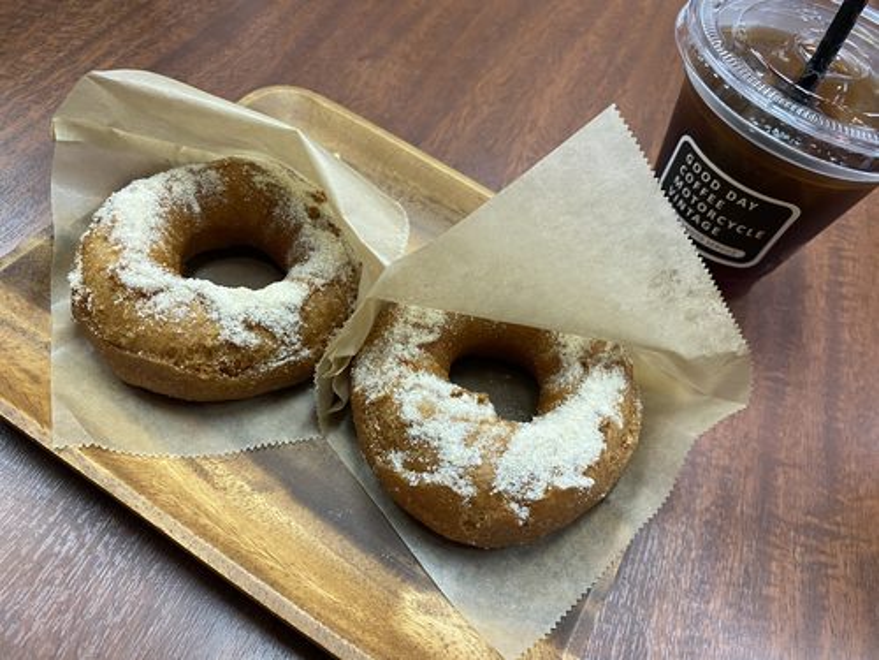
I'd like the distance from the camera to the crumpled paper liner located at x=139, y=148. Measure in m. 0.410
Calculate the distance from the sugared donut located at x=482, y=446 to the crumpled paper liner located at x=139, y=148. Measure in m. 0.156
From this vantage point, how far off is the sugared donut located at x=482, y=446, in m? 0.351
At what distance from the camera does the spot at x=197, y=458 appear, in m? 0.366
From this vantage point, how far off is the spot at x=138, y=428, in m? 0.368
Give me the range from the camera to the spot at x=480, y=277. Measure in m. 0.352
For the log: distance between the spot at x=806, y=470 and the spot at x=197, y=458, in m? 0.191
